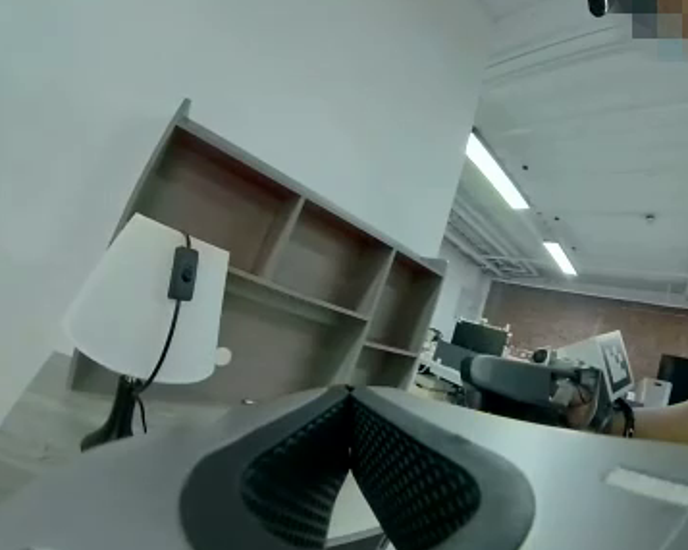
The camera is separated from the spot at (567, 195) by 98.4 in.
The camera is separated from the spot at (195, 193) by 24.0 in.
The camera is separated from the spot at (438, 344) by 123.5 in.
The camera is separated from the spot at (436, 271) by 36.0 in.
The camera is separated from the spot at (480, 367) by 8.2 in.
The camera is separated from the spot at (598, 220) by 103.0 in.
